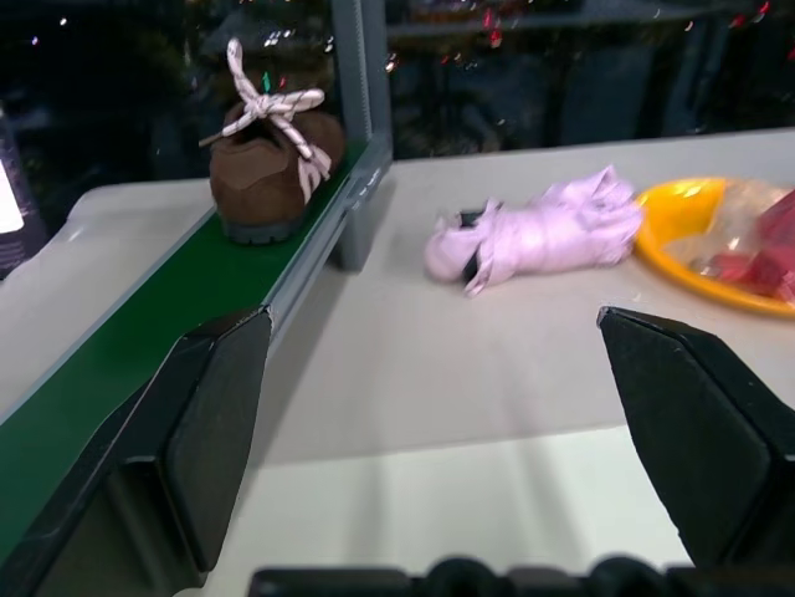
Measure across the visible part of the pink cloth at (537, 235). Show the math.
Actual size ≈ 16.3 cm
Endpoints: (426, 266), (639, 208)
Size in pixels = √((639 - 426)² + (266 - 208)²) = 221 px
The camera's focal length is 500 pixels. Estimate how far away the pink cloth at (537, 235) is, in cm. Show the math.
Depth = focal length · actual size / size in pixels = 500 · 16.3 / 221 = 36.9 cm
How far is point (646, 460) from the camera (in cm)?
8.6
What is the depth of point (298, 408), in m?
0.285
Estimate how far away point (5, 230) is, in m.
0.479
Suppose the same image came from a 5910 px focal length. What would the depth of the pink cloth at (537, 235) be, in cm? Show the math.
Depth = focal length · actual size / size in pixels = 5910 · 16.3 / 221 = 435.9 cm
